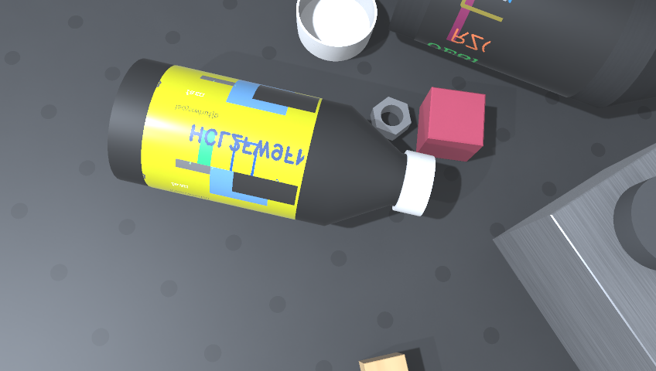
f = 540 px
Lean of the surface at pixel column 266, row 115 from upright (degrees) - 77 degrees
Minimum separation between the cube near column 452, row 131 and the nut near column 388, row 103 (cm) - 0.6 cm
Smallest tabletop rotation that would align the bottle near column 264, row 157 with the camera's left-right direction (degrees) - 12 degrees
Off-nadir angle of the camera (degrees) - 15 degrees
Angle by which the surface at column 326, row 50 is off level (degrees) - 88 degrees
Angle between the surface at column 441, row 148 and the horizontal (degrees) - 90 degrees
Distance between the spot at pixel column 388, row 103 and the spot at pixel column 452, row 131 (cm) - 4.0 cm
